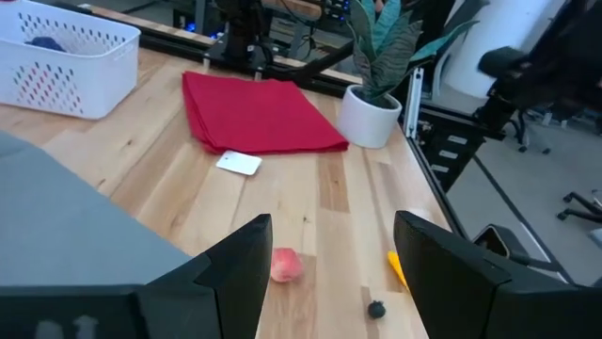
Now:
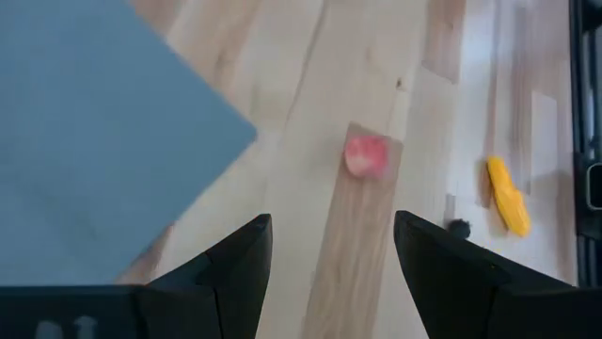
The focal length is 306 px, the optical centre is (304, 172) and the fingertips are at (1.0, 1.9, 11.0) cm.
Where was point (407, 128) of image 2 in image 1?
[317, 245]
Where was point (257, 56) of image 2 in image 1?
[199, 218]
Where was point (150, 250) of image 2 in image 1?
out of view
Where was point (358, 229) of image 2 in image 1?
[289, 324]
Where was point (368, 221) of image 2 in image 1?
[297, 317]
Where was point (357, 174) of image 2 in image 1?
[280, 279]
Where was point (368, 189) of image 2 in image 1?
[292, 291]
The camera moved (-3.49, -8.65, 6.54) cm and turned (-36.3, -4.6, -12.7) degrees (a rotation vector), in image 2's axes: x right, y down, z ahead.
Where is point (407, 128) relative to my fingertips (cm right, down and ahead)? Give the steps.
Match in image 1: (317, 245)
Lens distortion: small
With the camera's turn undone = (317, 245) rotated by (36.3, 4.6, 12.7) degrees = (349, 49)
Shift in y = 49 - 128 = -79 px
Pixels from centre = 49 - 172 = -123 px
Depth = (focal length · move down - pixels from centre · move ahead) / shift = (306 · (-8.65) - (-123) · 6.54) / (-79) = (-2646.9 - (-804.42)) / (-79) = -1842.48 / (-79) = 23.3 cm
Right of the camera = (x - centre x) · depth / focal length = (407 - 304) · 23.3 / 306 = 7.8 cm
Down from the camera = (y - centre y) · depth / focal length = (128 - 172) · 23.3 / 306 = -3.4 cm
Offset = (right, down, depth) - fingertips = (7.8, -3.4, 23.3) - (1.0, 1.9, 11.0) = (6.8, -5.3, 12.3) cm
Would the fingertips close on that exact spot? no
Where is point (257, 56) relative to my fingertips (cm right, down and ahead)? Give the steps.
Match in image 1: (199, 218)
Lens distortion: small
With the camera's turn undone = (199, 218) rotated by (36.3, 4.6, 12.7) degrees = (229, -12)
Shift in y = -12 - 56 = -68 px
Pixels from centre = -12 - 172 = -184 px
Depth = (focal length · move down - pixels from centre · move ahead) / shift = (306 · (-8.65) - (-184) · 6.54) / (-68) = (-2646.9 - (-1203.36)) / (-68) = -1443.54 / (-68) = 21.2 cm
Right of the camera = (x - centre x) · depth / focal length = (257 - 304) · 21.2 / 306 = -3.3 cm
Down from the camera = (y - centre y) · depth / focal length = (56 - 172) · 21.2 / 306 = -8.0 cm
Offset = (right, down, depth) - fingertips = (-3.3, -8.0, 21.2) - (1.0, 1.9, 11.0) = (-4.3, -9.9, 10.2) cm
Would the fingertips close on that exact spot? no
